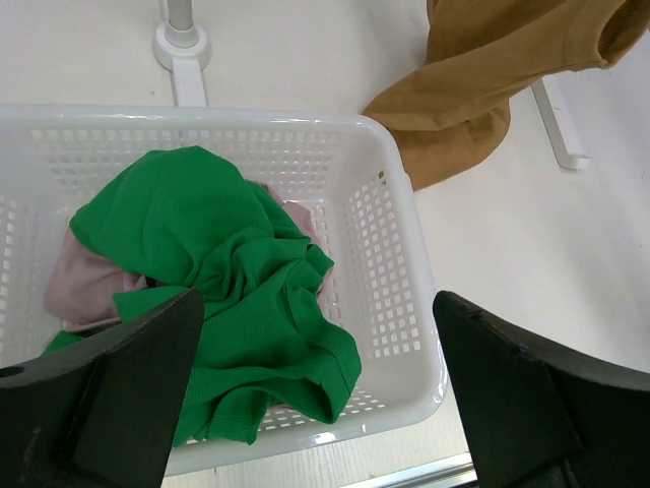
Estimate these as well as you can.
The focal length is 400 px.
pixel (154,78) compared to pixel (141,217), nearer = pixel (141,217)
estimated 3D distance, pixel (271,336) to pixel (460,326) = 16.6 cm
pixel (241,72) distance to camera = 47.6 cm
